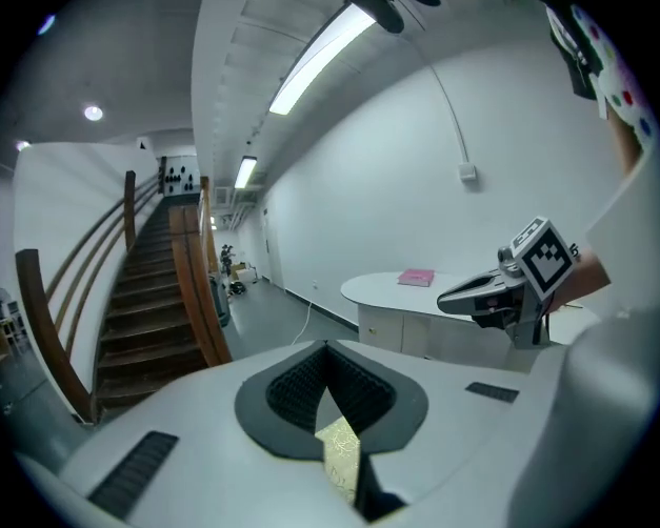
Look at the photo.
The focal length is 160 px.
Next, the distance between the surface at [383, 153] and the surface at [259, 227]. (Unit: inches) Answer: 117.9 in
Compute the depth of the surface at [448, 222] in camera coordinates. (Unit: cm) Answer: 74.9 cm
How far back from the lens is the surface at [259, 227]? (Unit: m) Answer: 3.253 m
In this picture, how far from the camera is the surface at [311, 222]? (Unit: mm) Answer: 1773 mm
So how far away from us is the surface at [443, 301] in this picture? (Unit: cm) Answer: 19.3 cm
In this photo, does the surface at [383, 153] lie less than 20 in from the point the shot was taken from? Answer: no
